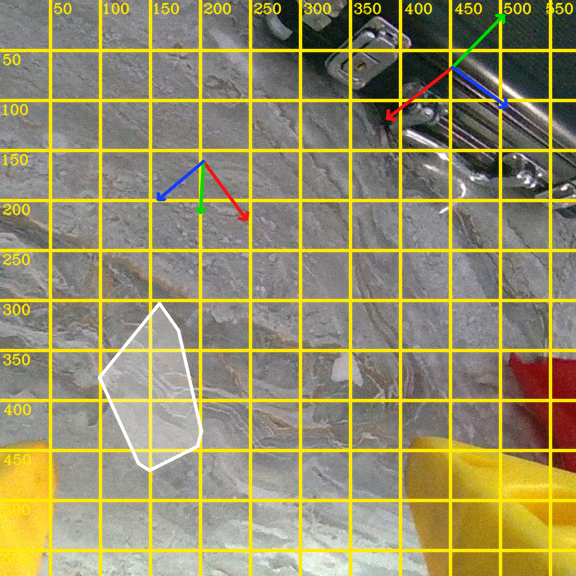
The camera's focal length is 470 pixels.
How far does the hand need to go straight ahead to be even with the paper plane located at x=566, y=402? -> Around 0.170 metres.
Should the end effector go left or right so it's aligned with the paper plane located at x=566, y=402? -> Right.
